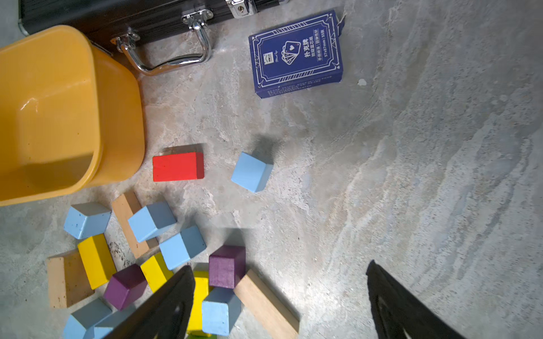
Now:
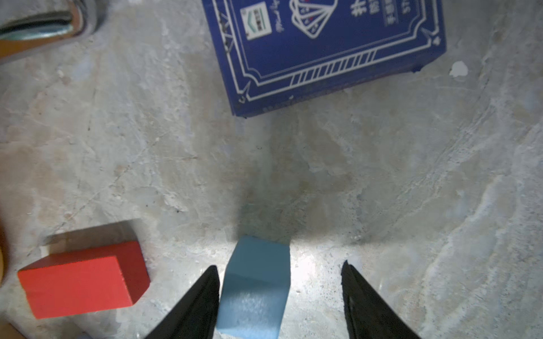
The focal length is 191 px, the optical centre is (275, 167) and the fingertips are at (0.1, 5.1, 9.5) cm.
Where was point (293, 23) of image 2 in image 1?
[282, 59]
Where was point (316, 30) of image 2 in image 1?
[290, 62]
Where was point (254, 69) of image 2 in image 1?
[265, 75]
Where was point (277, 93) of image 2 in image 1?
[273, 84]
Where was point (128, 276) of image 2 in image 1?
[197, 165]
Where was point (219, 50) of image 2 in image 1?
[253, 68]
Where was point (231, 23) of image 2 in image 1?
[259, 58]
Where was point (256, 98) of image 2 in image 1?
[264, 86]
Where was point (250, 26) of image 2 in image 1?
[266, 59]
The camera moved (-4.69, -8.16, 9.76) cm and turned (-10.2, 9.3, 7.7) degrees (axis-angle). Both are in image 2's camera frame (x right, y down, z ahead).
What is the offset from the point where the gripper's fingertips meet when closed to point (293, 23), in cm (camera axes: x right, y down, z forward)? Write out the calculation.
Match in image 1: (282, 59)
Lens distortion: small
Corrected for the turn = (282, 59) rotated by (10.2, -9.3, -7.7) degrees = (230, 9)
Parallax in x = 230 - 293 = -63 px
Pixels from centre = 230 - 275 = -45 px
Depth = (focal length * move right - pixels from centre * move ahead) / parallax = (191 * (-4.69) - (-45) * 9.76) / (-63) = (-895.79 - (-439.2)) / (-63) = -456.59 / (-63) = 7.2 cm
Right of the camera ≈ 0.7 cm
Down from the camera ≈ -5.1 cm
From the fingertips = (right, down, depth) - fingertips = (0.7, -5.1, 7.2) - (0.1, 5.1, 9.5) = (0.6, -10.2, -2.3) cm
Is that point where the fingertips would close? no
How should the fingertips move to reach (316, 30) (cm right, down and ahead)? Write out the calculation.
Match in image 1: (290, 62)
Lens distortion: small
Corrected for the turn = (290, 62) rotated by (10.2, -9.3, -7.7) degrees = (240, 12)
Parallax in x = 240 - 316 = -76 px
Pixels from centre = 240 - 275 = -35 px
Depth = (focal length * move right - pixels from centre * move ahead) / parallax = (191 * (-4.69) - (-35) * 9.76) / (-76) = (-895.79 - (-341.6)) / (-76) = -554.19 / (-76) = 7.3 cm
Right of the camera ≈ 1.6 cm
Down from the camera ≈ -4.9 cm
From the fingertips = (right, down, depth) - fingertips = (1.6, -4.9, 7.3) - (0.1, 5.1, 9.5) = (1.5, -10.0, -2.2) cm
Is that point where the fingertips would close? no
